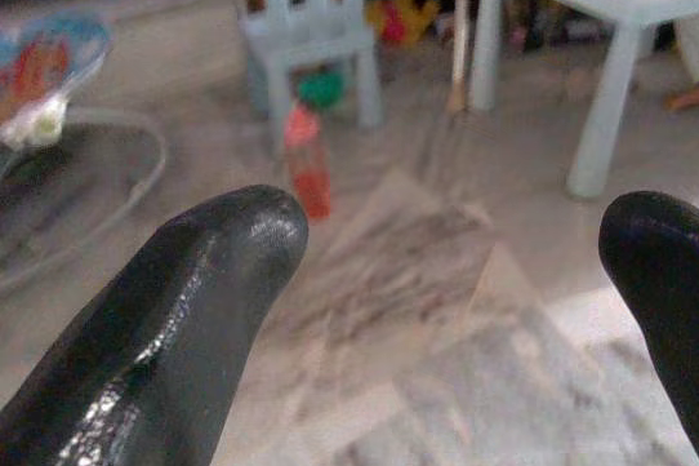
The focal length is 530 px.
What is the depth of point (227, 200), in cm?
8.4
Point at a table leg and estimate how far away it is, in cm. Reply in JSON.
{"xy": [591, 164], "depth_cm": 118.8}
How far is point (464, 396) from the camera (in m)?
0.875
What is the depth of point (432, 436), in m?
0.829
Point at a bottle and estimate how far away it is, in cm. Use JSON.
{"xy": [305, 155], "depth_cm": 108.2}
